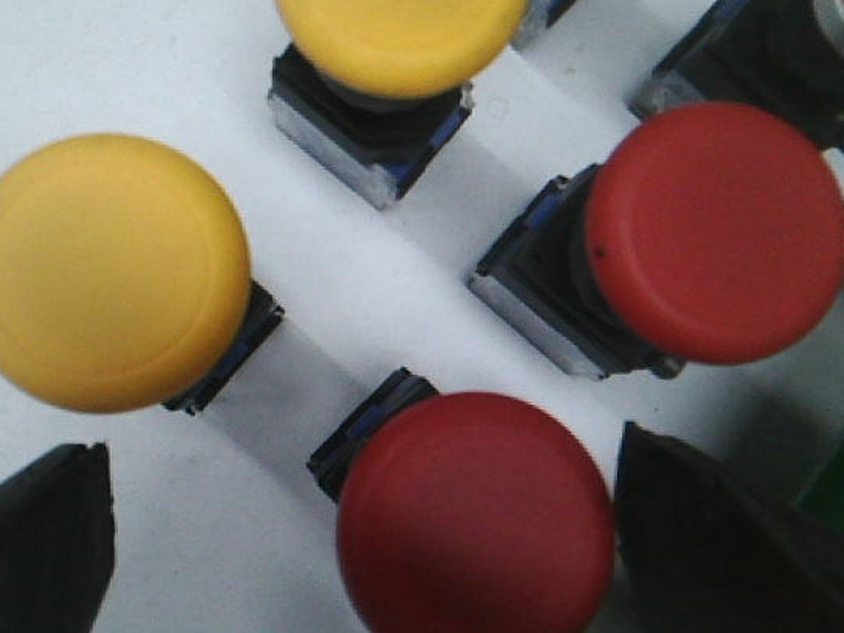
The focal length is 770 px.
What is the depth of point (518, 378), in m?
0.18
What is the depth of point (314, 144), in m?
0.17
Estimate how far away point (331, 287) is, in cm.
18.1
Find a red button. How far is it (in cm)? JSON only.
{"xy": [476, 521], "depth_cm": 10.4}
